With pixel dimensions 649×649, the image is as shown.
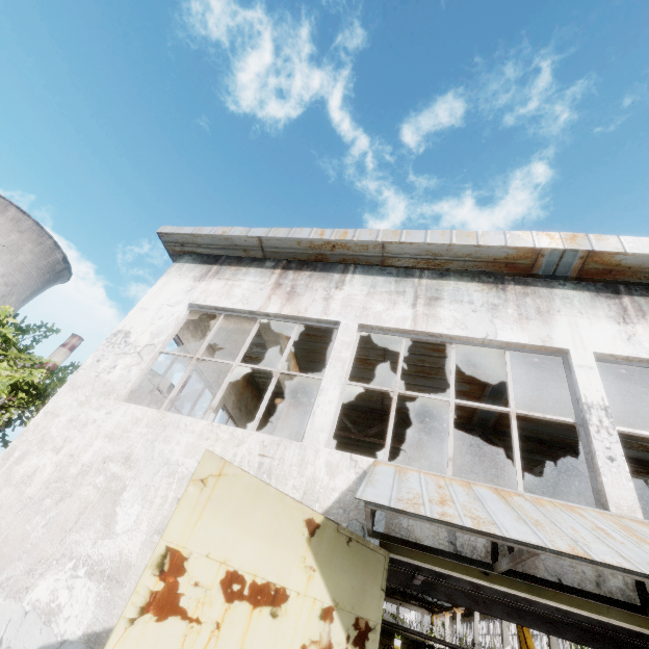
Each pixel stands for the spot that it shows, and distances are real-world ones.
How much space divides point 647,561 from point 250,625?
329 cm

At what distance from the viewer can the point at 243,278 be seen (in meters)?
8.27

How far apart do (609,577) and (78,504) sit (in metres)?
6.99

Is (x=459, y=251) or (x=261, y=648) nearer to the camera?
(x=261, y=648)

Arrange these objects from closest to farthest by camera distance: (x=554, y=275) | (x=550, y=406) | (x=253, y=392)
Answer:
(x=554, y=275) → (x=550, y=406) → (x=253, y=392)

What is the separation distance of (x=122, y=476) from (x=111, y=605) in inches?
64.3

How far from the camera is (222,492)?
2.83 meters

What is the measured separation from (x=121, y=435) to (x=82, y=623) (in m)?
2.46

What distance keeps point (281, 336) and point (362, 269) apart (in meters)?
2.60

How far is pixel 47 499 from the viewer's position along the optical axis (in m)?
5.08

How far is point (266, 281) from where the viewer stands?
26.5ft

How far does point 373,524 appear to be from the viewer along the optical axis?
429 cm

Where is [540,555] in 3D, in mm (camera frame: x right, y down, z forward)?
(2555, 2737, 3924)

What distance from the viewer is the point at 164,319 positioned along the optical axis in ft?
24.8

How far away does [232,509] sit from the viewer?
112 inches

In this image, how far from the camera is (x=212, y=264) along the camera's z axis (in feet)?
29.0

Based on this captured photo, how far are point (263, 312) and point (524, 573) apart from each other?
598cm

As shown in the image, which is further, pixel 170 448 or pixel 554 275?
pixel 554 275

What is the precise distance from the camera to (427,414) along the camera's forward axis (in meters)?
12.6

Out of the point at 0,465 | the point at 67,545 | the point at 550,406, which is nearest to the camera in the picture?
the point at 67,545

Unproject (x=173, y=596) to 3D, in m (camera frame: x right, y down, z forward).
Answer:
(-1.08, 1.93, 2.36)

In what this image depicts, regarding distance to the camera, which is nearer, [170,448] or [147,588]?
[147,588]

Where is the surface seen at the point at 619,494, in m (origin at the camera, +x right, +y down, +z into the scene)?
(3.78, 2.18, 4.24)
